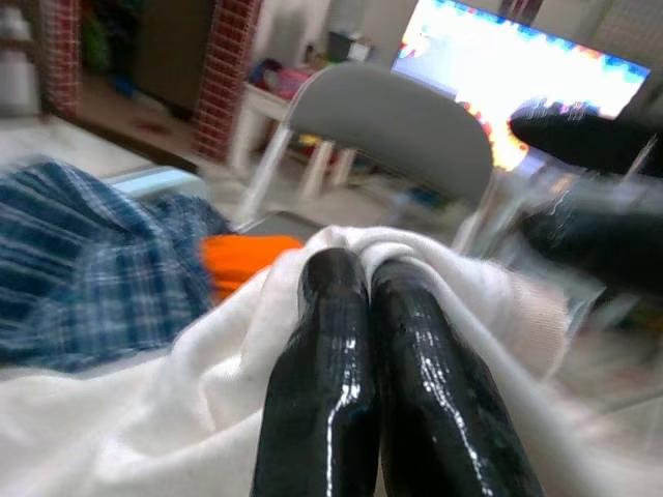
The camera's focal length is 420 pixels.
Ranking the surface at (186, 186) and the surface at (213, 267) by depth, the farther comes out as the surface at (186, 186).
The depth of the surface at (453, 105) is 82 centimeters.
Between the surface at (186, 186) and the surface at (213, 267), the distance is 13 centimeters.
From where the picture was taken, the surface at (505, 330) is about 11 centimeters away.
The surface at (410, 356) lies at a distance from the surface at (51, 379) of about 19 centimeters.
The surface at (51, 379) has a depth from the camera of 18 centimeters.
From where the picture was taken, the surface at (410, 356) is about 6 centimeters away.
The 3D distance between the surface at (505, 330) and the surface at (131, 291) comes to 18 centimeters.
